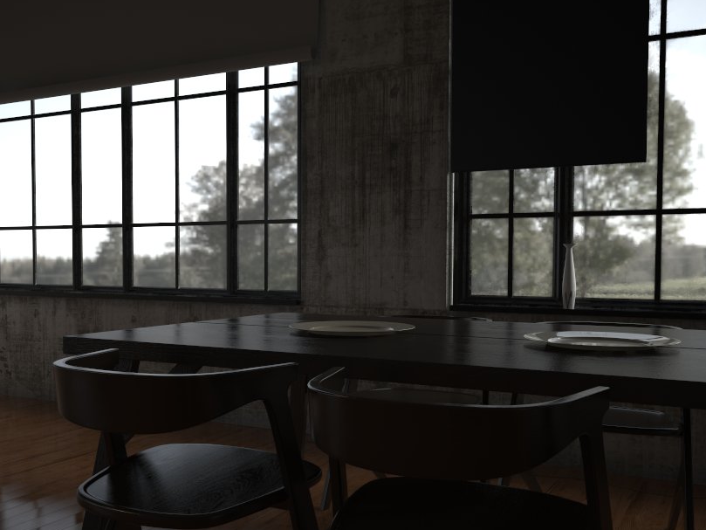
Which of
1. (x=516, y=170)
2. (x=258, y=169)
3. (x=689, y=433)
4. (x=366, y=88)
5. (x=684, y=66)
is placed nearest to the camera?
(x=689, y=433)

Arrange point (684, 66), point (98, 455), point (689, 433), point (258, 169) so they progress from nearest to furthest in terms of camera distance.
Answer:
point (98, 455), point (689, 433), point (684, 66), point (258, 169)

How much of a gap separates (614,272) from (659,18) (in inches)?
60.3

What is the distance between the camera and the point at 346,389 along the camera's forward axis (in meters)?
4.13

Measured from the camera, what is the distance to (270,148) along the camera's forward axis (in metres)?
5.99

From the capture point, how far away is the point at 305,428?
14.0ft

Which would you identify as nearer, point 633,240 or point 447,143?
point 633,240

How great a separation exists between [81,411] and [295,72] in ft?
13.7

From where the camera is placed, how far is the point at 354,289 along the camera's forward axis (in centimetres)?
556

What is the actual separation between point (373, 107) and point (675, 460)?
2992 mm

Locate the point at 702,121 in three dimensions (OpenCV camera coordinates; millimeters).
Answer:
(2036, -833, 4642)

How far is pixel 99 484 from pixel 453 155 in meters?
3.48

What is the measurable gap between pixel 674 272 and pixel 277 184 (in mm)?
2880

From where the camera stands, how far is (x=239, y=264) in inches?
241

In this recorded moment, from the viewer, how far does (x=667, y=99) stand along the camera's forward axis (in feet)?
15.5

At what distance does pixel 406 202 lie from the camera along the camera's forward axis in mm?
5372

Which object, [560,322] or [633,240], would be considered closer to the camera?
[560,322]

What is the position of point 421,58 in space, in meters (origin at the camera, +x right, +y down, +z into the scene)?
(0.46, -1.40, 5.32)

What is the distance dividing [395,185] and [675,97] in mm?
1811

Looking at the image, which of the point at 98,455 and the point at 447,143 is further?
the point at 447,143

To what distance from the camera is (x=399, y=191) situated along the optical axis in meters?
5.40

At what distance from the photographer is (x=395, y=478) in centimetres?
246

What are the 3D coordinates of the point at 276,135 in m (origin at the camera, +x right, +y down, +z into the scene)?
(-0.59, -0.99, 5.97)
